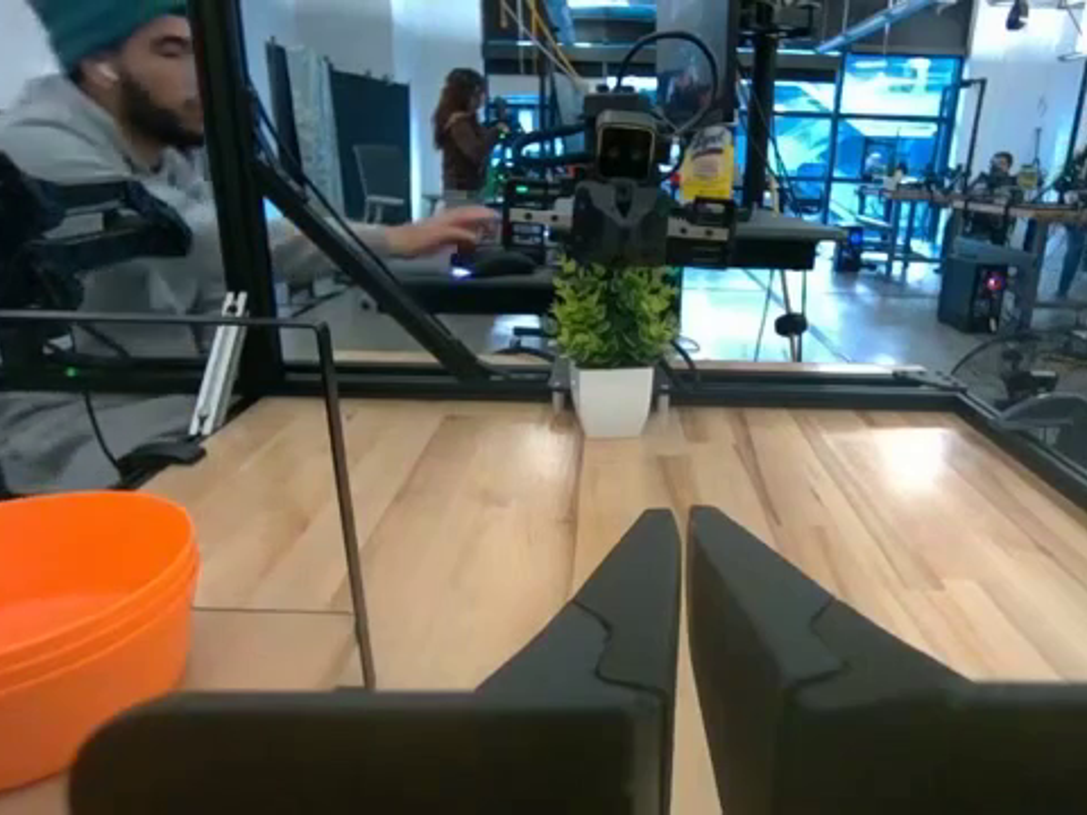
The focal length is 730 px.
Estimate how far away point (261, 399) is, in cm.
76.2
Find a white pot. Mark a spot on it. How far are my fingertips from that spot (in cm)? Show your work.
Where the fingertips would meet: at (687, 535), depth ≈ 10.9 cm
White pot: at (614, 404), depth ≈ 68.1 cm
Ahead = object depth - fingertip depth = 68.1 - 10.9 = 57.2 cm
Right of the fingertips ≈ -1.2 cm
Down from the fingertips ≈ -2.5 cm
Total distance = √(ahead² + right² + down²) = √(57.2² + (-1.2)² + (-2.5)²) = 57.3 cm
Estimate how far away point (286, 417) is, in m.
0.71
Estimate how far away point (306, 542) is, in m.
0.49
